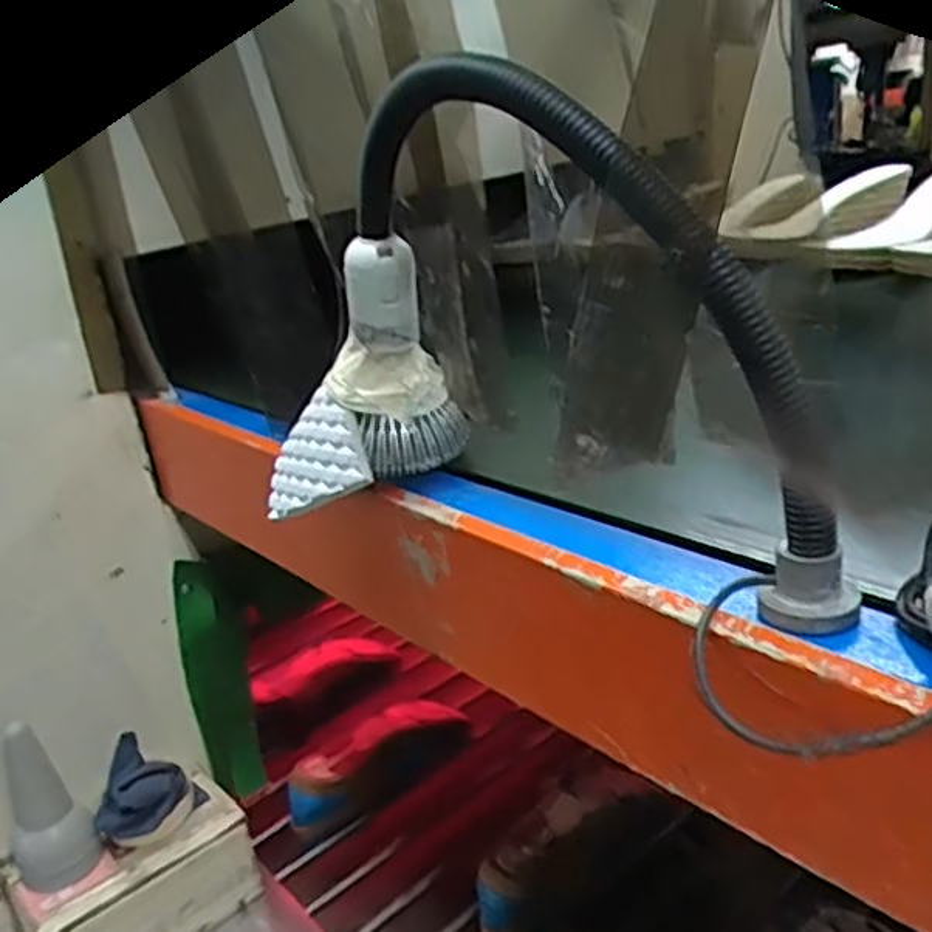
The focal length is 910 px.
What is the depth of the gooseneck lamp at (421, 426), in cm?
40.8
